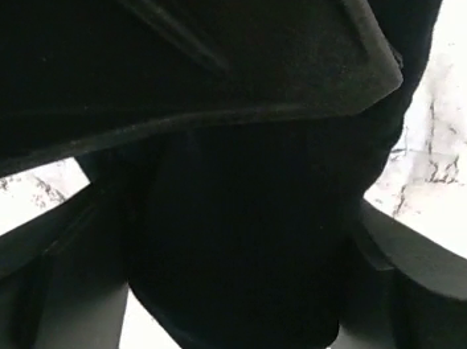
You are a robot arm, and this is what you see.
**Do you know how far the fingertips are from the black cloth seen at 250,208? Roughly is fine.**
The black cloth seen at 250,208 lies roughly 5cm from the fingertips.

